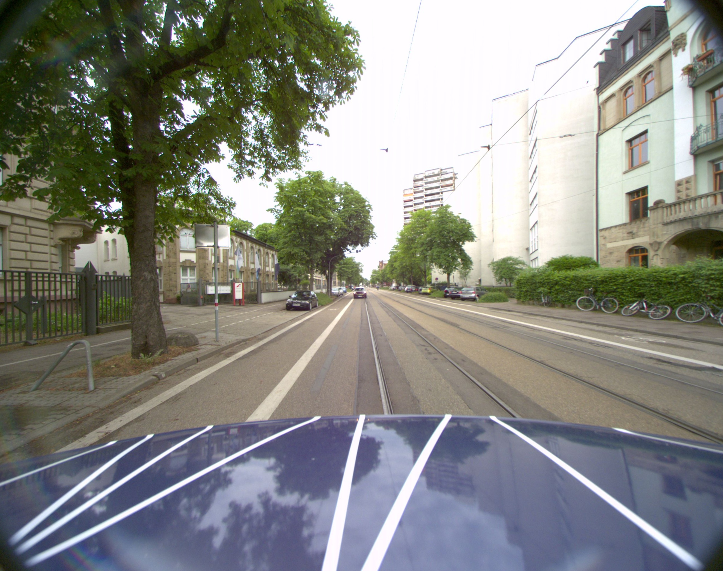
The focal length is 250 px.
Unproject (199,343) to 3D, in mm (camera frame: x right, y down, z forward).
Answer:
(-5068, 1700, 7844)

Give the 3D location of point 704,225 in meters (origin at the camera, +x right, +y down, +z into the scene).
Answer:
(15.22, -2.79, 11.32)

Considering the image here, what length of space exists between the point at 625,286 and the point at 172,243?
16.7 metres

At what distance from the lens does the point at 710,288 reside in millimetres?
8177

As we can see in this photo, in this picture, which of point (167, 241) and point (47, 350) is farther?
point (47, 350)

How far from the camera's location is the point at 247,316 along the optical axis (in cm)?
1435

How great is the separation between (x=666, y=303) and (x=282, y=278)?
156 ft

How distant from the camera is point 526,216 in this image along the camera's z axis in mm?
31642

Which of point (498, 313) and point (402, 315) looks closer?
point (402, 315)

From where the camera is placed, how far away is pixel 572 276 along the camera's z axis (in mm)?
14031

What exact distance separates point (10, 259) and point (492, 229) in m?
44.6

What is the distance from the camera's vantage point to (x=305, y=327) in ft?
36.0

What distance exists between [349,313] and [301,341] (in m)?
7.65

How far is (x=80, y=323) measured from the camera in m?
7.91

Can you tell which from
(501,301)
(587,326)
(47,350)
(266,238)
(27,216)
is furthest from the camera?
(266,238)

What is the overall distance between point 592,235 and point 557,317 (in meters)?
17.2

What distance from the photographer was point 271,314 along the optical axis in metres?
15.6

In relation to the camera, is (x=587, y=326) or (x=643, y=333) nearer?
(x=643, y=333)

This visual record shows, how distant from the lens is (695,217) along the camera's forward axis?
38.1 ft

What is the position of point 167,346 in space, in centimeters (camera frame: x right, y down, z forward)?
(-481, 143, 625)

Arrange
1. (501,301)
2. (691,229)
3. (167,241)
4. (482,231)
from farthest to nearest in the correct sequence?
(482,231)
(501,301)
(691,229)
(167,241)

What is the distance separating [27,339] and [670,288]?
21989 mm

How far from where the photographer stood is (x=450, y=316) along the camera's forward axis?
13.4 meters
